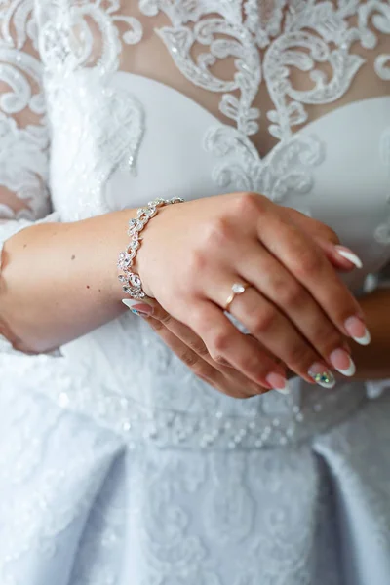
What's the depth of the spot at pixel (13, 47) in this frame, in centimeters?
62.5 cm

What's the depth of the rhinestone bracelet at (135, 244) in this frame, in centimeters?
51.3 cm

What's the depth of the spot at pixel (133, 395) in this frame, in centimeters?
64.1 cm

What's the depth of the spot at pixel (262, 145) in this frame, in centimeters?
61.5 cm

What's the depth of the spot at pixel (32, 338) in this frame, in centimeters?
60.5 cm

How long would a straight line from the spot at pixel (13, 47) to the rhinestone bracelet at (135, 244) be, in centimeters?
21.0 cm

